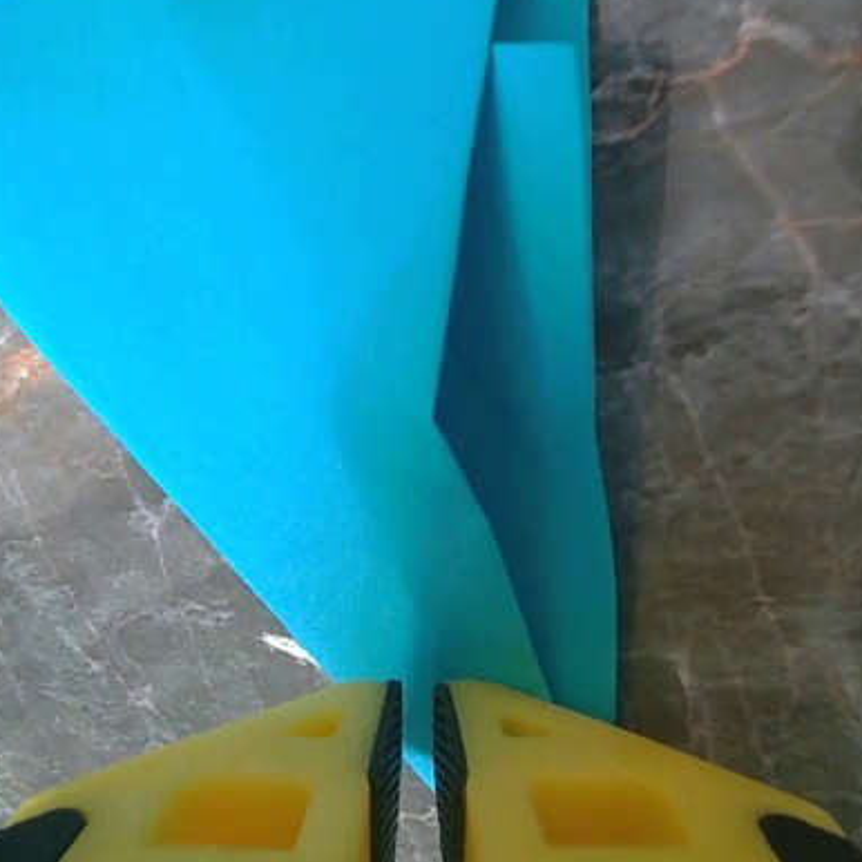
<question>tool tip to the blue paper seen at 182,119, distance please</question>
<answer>6.6 centimeters</answer>
